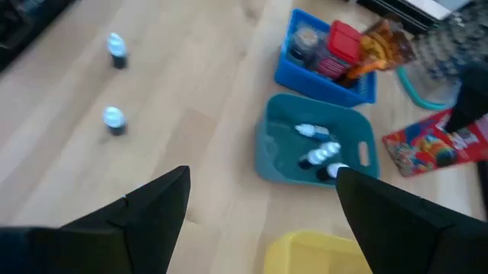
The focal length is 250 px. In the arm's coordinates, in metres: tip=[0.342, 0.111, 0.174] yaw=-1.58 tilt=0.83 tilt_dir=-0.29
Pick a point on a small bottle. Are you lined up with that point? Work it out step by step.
Small bottle: pixel (314, 132)
Spot straight below the gripper: (201, 220)
Gap right in the image ~ 0.147 m
Gap up in the image ~ 0.122 m
Image right, in the arm's axes = (cos(yaw), sin(yaw)) = (cos(-1.58), sin(-1.58)) = (-0.009, -1.000)
Image up, in the arm's axes = (-sin(yaw), cos(yaw)) = (1.000, -0.009)
Move = gap right * image right + gap up * image up = 0.147 * (-0.009, -1.000) + 0.122 * (1.000, -0.009) = (0.121, -0.148) m
Goal = tip + move = (0.342, 0.111) + (0.121, -0.148) = (0.463, -0.037) m
Length of the move = sqrt(0.121**2 + (-0.148)**2) = 0.191 m
Lined up (within 0.02 m)? 0.191 >= 0.02, so no
